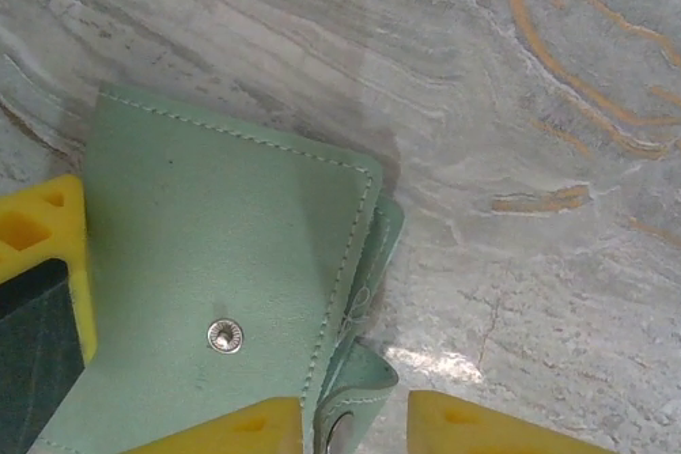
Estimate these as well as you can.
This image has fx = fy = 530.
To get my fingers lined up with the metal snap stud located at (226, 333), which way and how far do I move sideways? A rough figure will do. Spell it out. left three centimetres
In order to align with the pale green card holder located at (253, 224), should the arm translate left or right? left
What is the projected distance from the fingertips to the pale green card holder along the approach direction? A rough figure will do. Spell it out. five centimetres
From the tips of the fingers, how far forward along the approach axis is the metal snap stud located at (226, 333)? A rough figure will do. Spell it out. four centimetres
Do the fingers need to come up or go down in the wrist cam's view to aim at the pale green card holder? up
